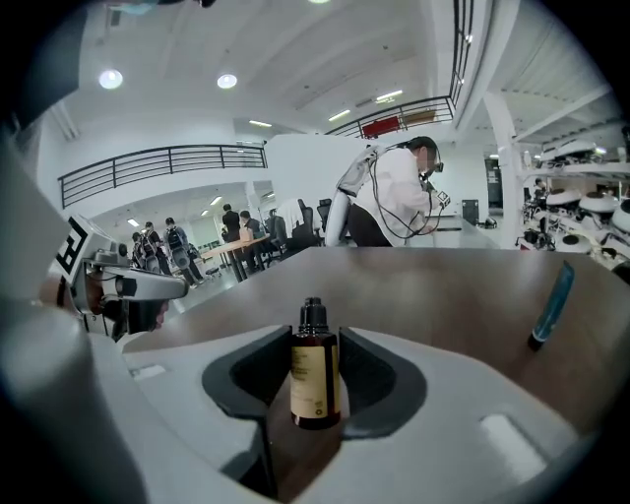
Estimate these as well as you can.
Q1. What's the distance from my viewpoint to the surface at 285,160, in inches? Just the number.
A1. 154

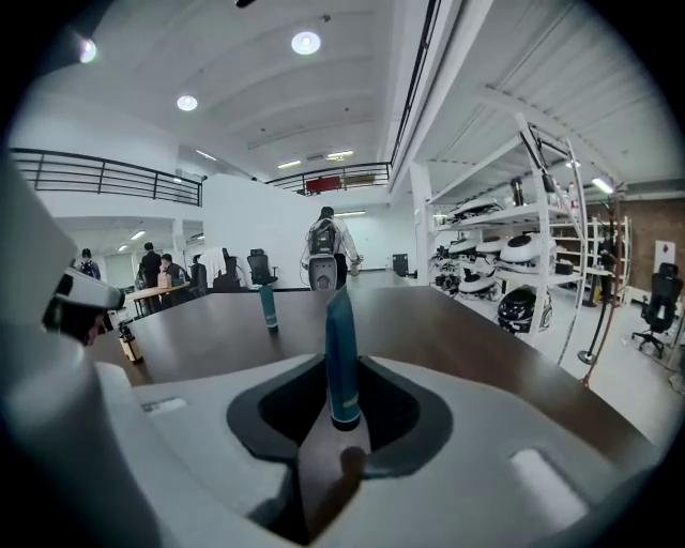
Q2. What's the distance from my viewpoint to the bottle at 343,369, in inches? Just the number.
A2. 4

